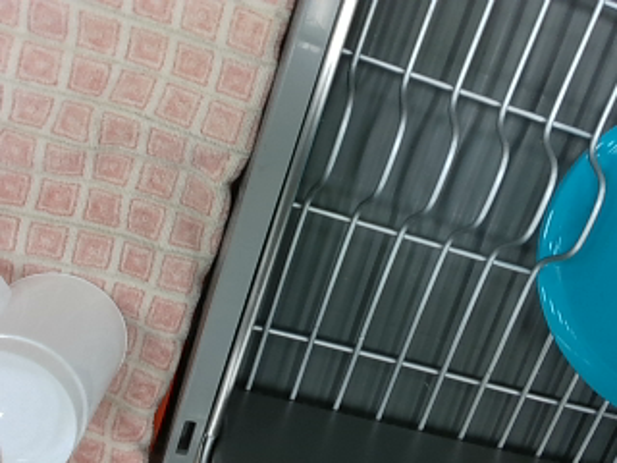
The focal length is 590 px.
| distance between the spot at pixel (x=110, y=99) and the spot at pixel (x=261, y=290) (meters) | 0.114 |
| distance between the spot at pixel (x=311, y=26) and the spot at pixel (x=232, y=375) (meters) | 0.171 |
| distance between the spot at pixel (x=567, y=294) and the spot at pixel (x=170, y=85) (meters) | 0.265 |
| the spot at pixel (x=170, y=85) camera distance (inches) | 10.9 |
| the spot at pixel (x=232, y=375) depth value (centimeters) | 29.7 |
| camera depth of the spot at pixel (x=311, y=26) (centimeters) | 25.6 |
